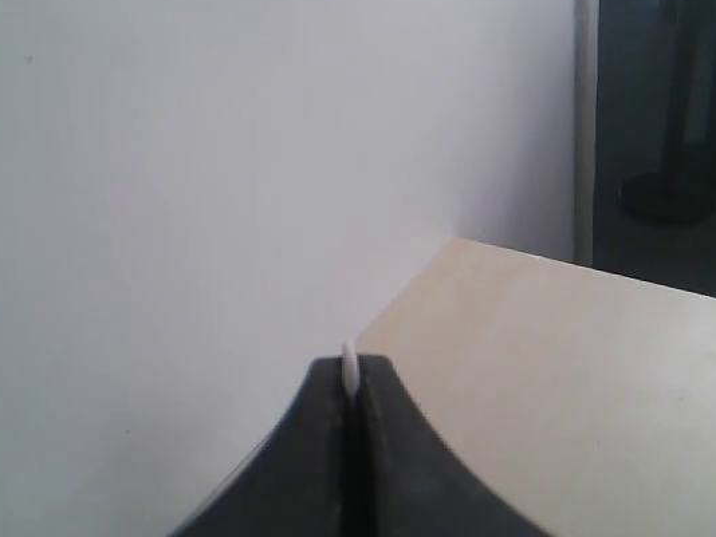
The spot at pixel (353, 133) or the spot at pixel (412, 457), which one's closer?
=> The spot at pixel (412, 457).
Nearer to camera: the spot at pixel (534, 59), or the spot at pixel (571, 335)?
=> The spot at pixel (571, 335).
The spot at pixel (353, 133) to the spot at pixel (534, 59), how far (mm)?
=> 577 mm.
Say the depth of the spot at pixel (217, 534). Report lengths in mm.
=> 66 mm.
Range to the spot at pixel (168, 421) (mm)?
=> 695 mm.
